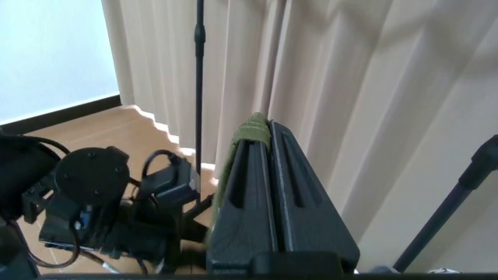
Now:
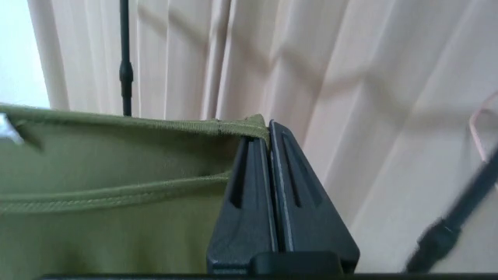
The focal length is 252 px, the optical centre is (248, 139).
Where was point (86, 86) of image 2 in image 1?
[147, 57]
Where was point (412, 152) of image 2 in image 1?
[471, 95]
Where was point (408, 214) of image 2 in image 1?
[462, 154]
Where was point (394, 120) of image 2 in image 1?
[453, 64]
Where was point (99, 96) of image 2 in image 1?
[159, 65]
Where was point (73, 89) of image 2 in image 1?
[135, 61]
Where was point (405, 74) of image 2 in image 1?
[471, 16]
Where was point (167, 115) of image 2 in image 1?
[227, 74]
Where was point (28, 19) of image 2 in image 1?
out of view
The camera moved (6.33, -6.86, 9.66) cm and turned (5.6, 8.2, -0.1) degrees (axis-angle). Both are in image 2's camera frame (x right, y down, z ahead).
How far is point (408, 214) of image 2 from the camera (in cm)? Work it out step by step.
In image 1: (462, 154)
Lens distortion: small
With the camera's turn undone = (462, 154) rotated by (-5.6, -8.2, 0.1) degrees = (408, 177)
Shift in y = 177 - 214 = -37 px
Pixels from centre = 177 - 139 = 38 px
Depth = (focal length * move down - pixels from centre * move ahead) / shift = (252 * (-6.86) - 38 * 9.66) / (-37) = (-1728.72 - 367.08) / (-37) = -2095.8 / (-37) = 56.6 cm
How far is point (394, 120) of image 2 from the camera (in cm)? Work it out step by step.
In image 1: (453, 64)
Lens distortion: small
With the camera's turn undone = (453, 64) rotated by (-5.6, -8.2, 0.1) degrees = (395, 96)
Shift in y = 96 - 120 = -24 px
Pixels from centre = 96 - 139 = -43 px
Depth = (focal length * move down - pixels from centre * move ahead) / shift = (252 * (-6.86) - (-43) * 9.66) / (-24) = (-1728.72 - (-415.38)) / (-24) = -1313.34 / (-24) = 54.7 cm
